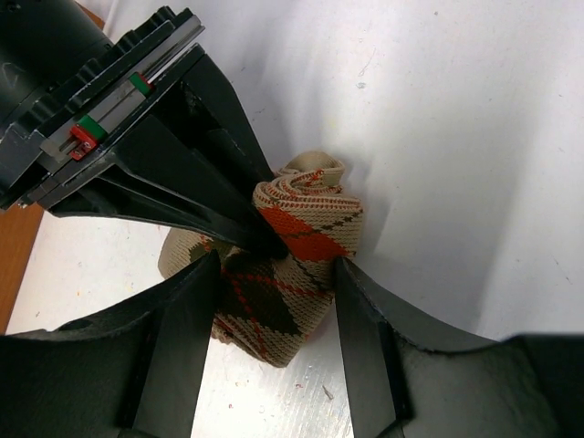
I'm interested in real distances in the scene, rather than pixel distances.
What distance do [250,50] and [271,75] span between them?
0.03 m

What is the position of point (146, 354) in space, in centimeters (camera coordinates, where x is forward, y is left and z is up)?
(7.6, 3.1, -2.8)

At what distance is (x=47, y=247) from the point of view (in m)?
0.29

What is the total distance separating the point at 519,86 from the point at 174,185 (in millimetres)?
140

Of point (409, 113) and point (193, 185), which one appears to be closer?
point (193, 185)

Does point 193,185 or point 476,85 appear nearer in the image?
point 193,185

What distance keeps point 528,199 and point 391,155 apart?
0.06m

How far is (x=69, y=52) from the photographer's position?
0.403 ft

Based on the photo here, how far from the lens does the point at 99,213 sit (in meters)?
0.16

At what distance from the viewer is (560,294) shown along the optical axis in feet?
0.41

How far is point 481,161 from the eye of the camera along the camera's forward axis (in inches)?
5.71

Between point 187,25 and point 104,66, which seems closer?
point 104,66

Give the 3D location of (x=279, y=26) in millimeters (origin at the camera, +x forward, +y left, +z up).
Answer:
(209, 6, 115)

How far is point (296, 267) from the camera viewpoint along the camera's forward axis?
14.7 cm

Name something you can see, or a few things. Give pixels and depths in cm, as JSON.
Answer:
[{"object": "table", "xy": [456, 137], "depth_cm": 15.1}]

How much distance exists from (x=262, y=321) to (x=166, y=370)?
5.9 centimetres

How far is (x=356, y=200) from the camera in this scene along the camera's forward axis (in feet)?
0.49

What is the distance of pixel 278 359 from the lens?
0.15 metres
